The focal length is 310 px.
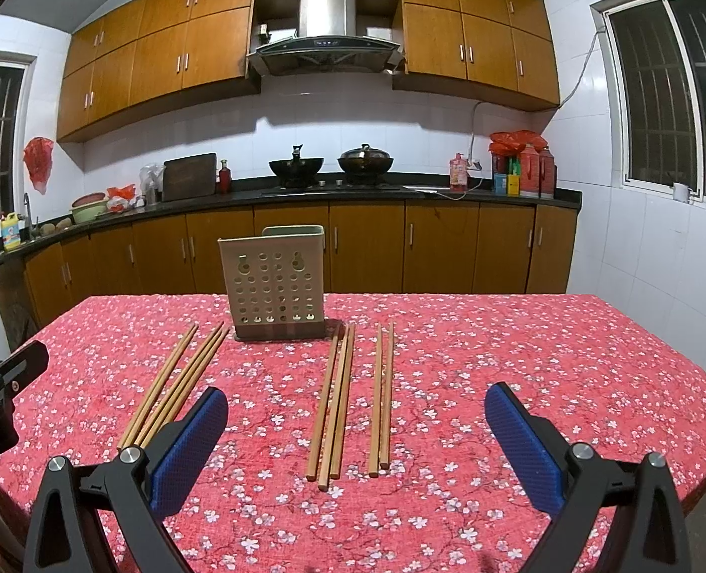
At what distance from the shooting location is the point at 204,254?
4.978 feet

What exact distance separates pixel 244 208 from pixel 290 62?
3.245 feet

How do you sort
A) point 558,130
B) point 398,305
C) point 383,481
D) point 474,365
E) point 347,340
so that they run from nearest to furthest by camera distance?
point 383,481 < point 474,365 < point 347,340 < point 398,305 < point 558,130

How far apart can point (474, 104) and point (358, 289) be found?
1621 millimetres

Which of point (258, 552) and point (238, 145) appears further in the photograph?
point (238, 145)

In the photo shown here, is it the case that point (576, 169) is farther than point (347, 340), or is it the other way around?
point (576, 169)

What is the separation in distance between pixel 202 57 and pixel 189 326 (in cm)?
180.0

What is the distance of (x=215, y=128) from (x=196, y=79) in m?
0.469

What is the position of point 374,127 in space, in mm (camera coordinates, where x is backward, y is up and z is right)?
(-1895, 1076, 140)

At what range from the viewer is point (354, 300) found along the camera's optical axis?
54.8cm

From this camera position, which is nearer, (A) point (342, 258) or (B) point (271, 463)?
(B) point (271, 463)

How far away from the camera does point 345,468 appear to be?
0.218 meters

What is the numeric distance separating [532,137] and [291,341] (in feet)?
7.273

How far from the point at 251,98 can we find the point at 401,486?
225.5 centimetres

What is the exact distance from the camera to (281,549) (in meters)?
0.147

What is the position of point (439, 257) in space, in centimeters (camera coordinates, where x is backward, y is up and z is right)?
(-162.0, 15.7, 46.7)

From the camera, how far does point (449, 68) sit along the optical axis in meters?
1.449

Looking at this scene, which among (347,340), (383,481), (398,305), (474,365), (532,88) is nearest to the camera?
(383,481)

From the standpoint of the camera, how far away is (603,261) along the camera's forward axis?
1378 millimetres

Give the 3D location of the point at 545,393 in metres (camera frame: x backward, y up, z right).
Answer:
(-0.286, -0.120, 0.218)

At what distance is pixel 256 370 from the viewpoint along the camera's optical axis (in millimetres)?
346

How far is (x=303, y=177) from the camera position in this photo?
64.57 inches

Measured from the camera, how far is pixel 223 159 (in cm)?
188.2
